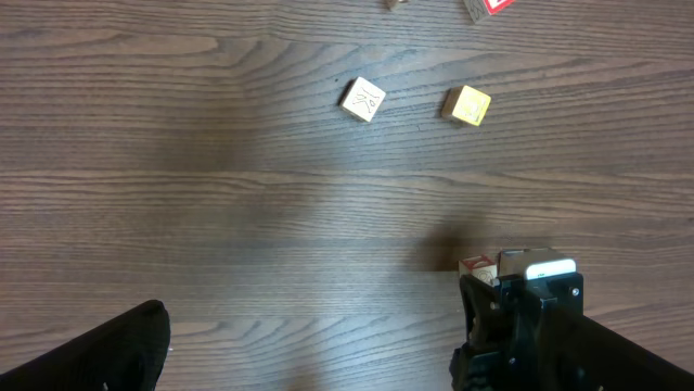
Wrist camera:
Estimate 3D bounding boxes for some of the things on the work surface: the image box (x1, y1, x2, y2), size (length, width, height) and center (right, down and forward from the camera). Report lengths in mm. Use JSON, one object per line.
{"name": "yellow wooden block", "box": [441, 86, 491, 126], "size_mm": [33, 31, 31], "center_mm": [113, -86, 341]}

